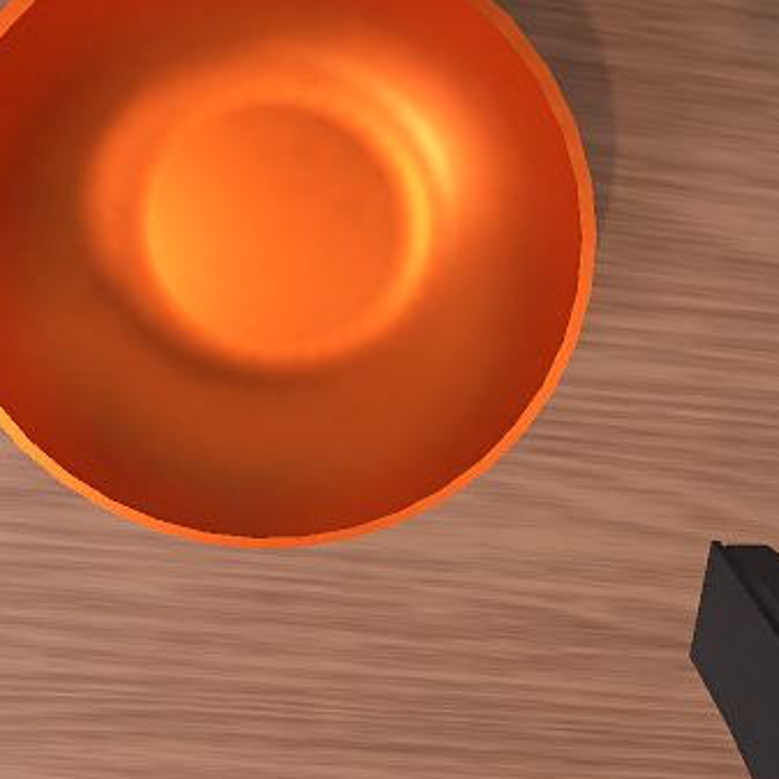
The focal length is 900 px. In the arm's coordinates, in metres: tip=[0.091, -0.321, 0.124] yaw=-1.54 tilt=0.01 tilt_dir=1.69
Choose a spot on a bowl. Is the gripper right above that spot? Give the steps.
Bowl: pixel (257, 225)
Going straight down, the gripper lands at: (319, 251)
Gap right in the picture ≈ -0.015 m
Gap up in the picture ≈ 0.007 m
Picture right, in the arm's axes = (cos(yaw), sin(yaw)) = (cos(-1.54), sin(-1.54)) = (0.031, -1.000)
Picture up, in the arm's axes = (-sin(yaw), cos(yaw)) = (1.000, 0.031)
Move = gap right · picture right + gap up · picture up = -0.015 · (0.031, -1.000) + 0.007 · (1.000, 0.031) = (0.007, 0.015) m
Target = tip + move = (0.091, -0.321) + (0.007, 0.015) = (0.098, -0.306) m
Distance to move = √(0.007² + 0.015²) = 0.017 m
Lined up (within 0.02 m)? 0.017 < 0.02, so yes
